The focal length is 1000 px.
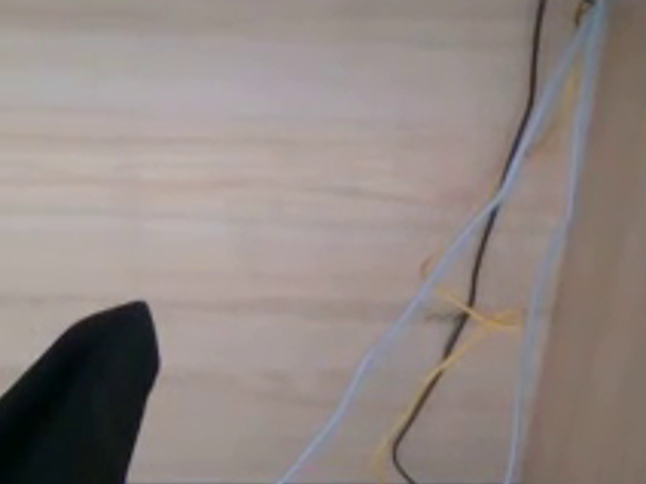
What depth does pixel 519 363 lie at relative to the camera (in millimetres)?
1131

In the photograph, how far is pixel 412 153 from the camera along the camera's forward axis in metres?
0.967

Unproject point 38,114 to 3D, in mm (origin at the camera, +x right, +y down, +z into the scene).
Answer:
(-250, -111, 981)

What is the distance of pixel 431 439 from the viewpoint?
123.4cm

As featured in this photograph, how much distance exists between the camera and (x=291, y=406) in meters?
1.219

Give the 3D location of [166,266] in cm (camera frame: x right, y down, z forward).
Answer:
(-15.6, 2.9, 108.9)

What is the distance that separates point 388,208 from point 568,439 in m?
0.289

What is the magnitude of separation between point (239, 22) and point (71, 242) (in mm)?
315

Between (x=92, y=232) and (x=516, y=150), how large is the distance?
0.433m

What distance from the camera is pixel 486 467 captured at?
1259 mm

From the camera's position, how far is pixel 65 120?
981mm

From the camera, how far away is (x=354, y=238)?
1.041 m

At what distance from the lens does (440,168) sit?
97.8cm

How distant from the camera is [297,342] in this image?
3.760 ft

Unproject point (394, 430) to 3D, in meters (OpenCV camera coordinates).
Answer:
(0.093, 0.235, 1.234)
